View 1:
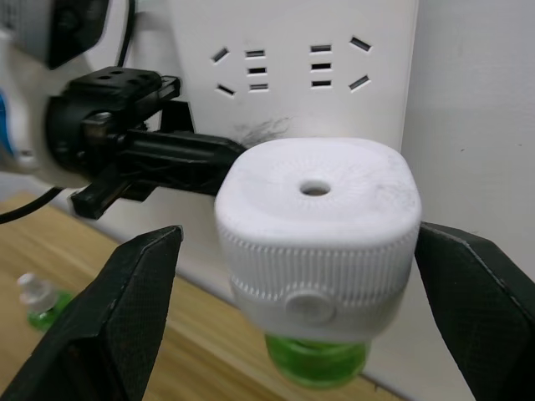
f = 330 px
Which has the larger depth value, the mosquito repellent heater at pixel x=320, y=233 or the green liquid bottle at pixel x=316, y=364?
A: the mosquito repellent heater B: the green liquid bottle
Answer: B
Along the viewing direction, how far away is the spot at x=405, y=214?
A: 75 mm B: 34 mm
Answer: A
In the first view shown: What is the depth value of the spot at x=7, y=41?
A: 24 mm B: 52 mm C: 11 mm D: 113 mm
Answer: D
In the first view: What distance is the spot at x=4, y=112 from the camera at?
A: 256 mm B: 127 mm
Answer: B
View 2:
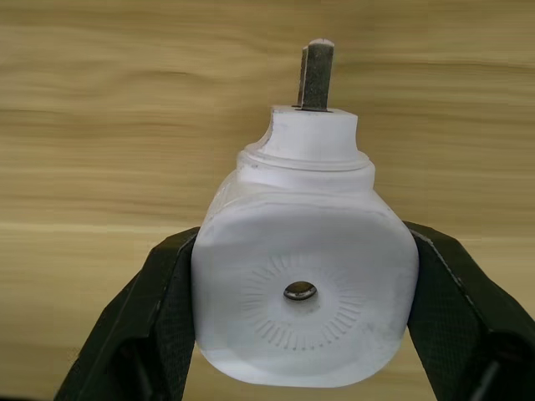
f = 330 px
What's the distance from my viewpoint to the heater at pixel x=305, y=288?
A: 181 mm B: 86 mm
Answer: B
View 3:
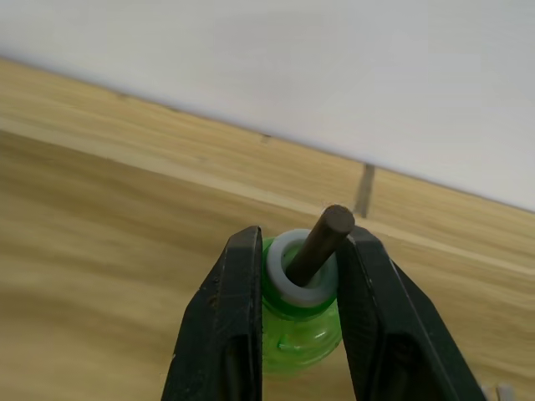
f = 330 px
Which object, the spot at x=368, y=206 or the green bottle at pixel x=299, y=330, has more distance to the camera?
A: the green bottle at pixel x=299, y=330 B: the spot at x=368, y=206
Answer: B
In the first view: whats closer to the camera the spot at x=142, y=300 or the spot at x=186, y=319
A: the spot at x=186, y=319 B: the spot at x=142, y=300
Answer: B
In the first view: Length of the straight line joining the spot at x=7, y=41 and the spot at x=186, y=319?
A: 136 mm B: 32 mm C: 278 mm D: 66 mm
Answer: C
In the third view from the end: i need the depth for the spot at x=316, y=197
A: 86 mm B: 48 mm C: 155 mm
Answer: A
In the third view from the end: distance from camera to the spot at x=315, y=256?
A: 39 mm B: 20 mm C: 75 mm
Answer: C
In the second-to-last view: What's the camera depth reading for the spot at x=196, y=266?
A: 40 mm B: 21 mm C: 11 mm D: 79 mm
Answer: D
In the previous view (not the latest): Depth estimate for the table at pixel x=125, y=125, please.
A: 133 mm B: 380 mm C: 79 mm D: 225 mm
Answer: A
